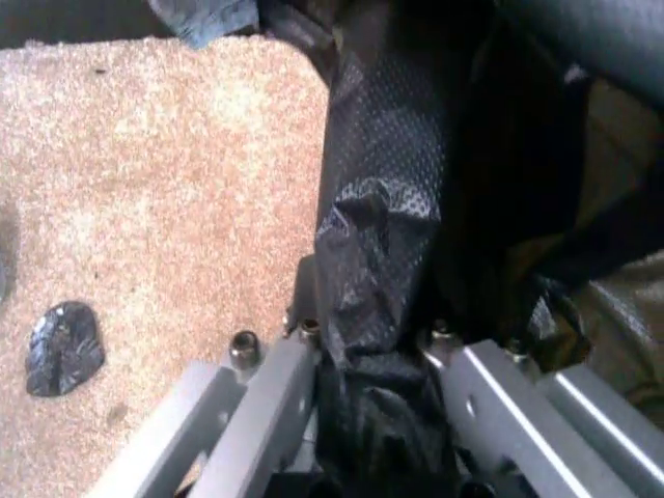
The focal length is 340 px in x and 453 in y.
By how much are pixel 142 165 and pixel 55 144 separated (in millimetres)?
87

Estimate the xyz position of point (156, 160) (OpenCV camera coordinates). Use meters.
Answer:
(-0.168, -0.066, 0.322)

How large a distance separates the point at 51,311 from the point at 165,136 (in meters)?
0.155

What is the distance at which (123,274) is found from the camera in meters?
0.304

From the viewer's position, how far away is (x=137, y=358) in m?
0.293

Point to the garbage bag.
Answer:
(375, 260)

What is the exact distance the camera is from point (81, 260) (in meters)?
0.305

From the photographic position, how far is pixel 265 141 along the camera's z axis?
1.080 feet

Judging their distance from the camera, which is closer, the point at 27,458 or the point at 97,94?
the point at 27,458

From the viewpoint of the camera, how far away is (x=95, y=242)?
0.308m

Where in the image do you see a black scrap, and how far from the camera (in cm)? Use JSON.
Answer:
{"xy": [64, 348], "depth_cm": 29.2}

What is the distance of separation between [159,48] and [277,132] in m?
0.141

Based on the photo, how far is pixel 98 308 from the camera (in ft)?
0.980

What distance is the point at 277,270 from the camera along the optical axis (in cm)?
30.9

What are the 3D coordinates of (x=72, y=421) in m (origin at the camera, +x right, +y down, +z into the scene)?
(-0.220, 0.109, 0.284)

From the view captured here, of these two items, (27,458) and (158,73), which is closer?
(27,458)

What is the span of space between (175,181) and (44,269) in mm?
130

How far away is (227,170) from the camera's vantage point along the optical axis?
323 millimetres
